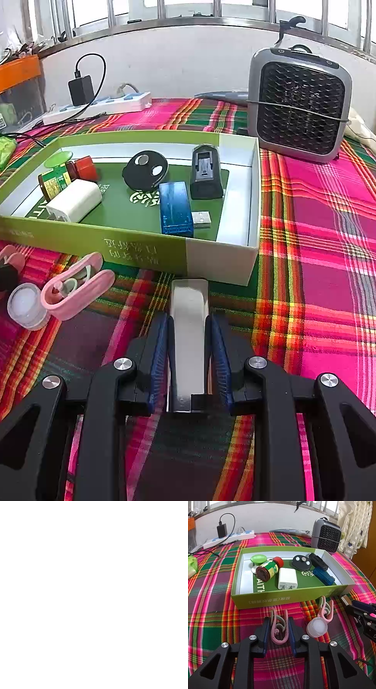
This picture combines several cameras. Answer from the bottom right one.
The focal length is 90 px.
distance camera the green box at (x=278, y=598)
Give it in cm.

13.0 centimetres.

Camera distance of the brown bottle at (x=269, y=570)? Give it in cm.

15.3 centimetres.

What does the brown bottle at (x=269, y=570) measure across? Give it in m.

0.031 metres.

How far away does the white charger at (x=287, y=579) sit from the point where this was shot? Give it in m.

0.153 metres.

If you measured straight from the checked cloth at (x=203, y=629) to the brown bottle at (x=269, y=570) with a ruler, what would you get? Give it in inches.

5.9 inches.

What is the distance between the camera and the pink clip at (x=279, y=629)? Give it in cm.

12.4 centimetres.

